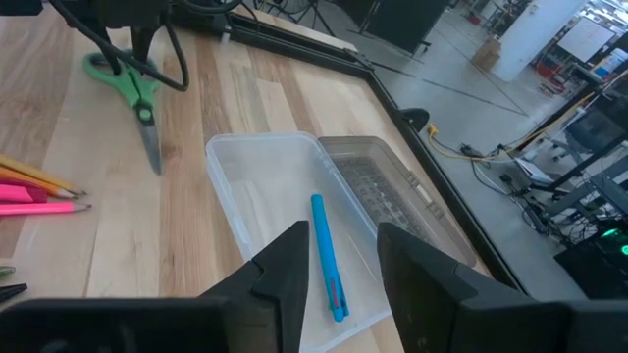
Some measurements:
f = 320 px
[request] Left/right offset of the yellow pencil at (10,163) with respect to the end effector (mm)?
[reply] left by 233 mm
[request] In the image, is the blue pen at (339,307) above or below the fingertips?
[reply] below
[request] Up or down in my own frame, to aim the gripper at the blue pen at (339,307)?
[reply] down
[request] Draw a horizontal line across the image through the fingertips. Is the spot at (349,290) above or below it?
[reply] below
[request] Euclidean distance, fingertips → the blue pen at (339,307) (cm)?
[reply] approximately 18.3 cm
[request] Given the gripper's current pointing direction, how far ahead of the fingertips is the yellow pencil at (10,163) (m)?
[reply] approximately 0.123 m
